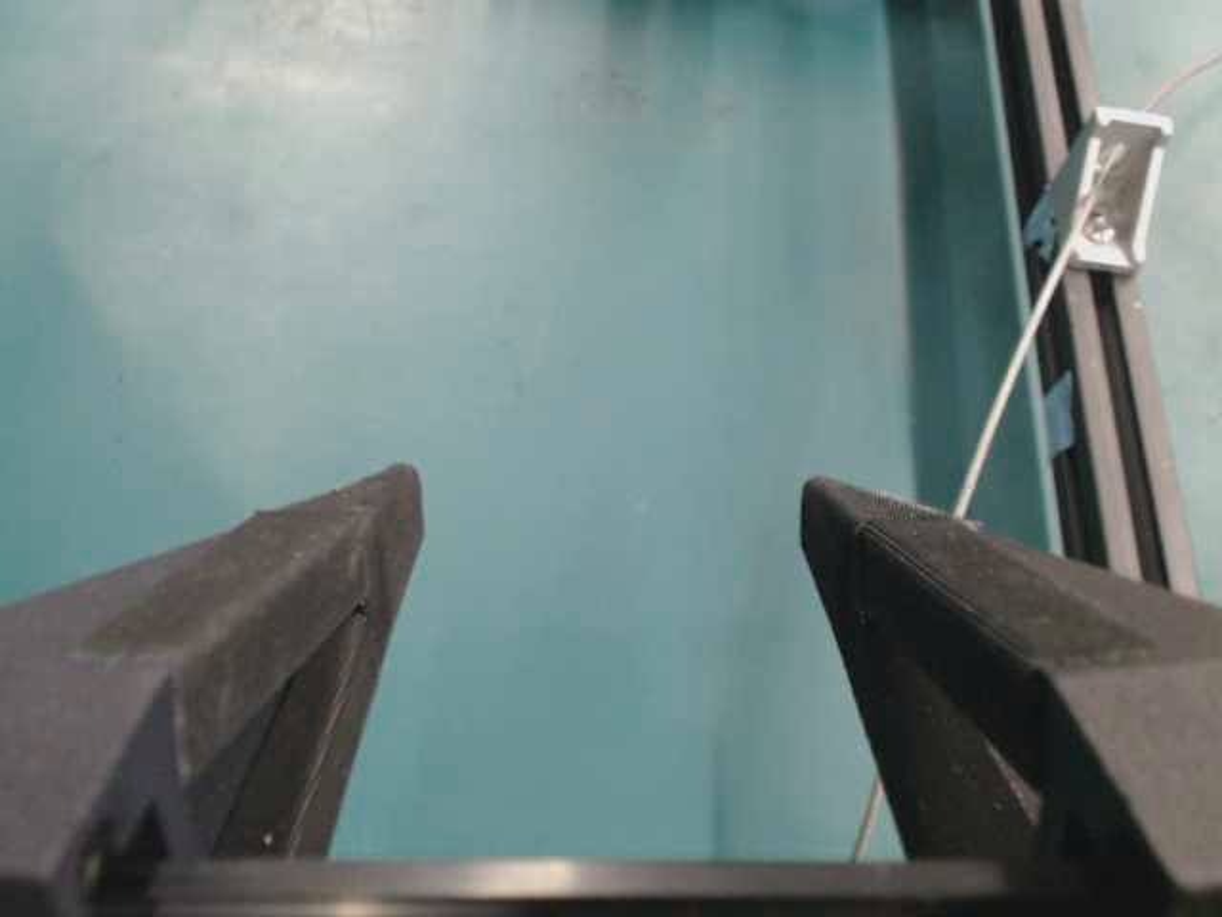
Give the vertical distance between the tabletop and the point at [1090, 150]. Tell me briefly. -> It's 5.6 cm up.
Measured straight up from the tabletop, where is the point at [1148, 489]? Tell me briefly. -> It's 3.2 cm up.
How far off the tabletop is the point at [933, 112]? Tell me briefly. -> It's 0.0 cm up.
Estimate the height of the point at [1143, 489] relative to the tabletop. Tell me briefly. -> Its height is 3.1 cm.
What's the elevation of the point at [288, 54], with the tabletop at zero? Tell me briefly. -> It's 0.0 cm up.
